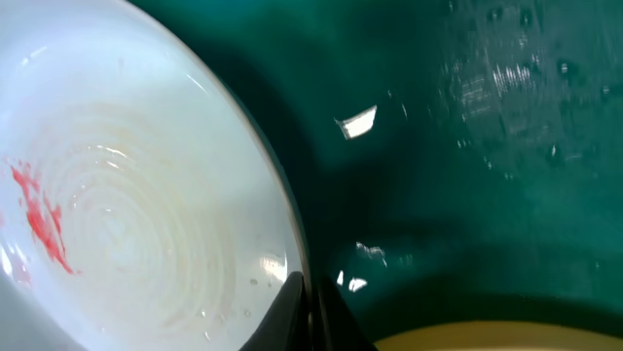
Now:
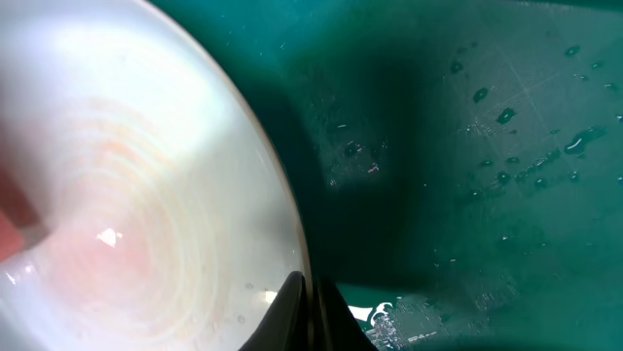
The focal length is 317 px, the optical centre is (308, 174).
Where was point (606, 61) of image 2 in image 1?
out of view
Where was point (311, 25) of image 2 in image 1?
out of view
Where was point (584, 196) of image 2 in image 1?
out of view
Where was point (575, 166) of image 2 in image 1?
out of view
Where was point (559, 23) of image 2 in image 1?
out of view
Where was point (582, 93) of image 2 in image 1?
out of view
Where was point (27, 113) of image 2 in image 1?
out of view
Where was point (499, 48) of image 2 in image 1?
out of view
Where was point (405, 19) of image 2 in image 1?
out of view
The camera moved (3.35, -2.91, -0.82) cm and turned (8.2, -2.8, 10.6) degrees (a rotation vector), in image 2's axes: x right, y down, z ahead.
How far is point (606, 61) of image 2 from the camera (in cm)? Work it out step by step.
In image 1: out of view, so can't triangulate
Depth by eye ≈ 7.4 cm
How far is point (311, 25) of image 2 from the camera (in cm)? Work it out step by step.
In image 1: out of view, so can't triangulate
Depth by eye ≈ 9.2 cm
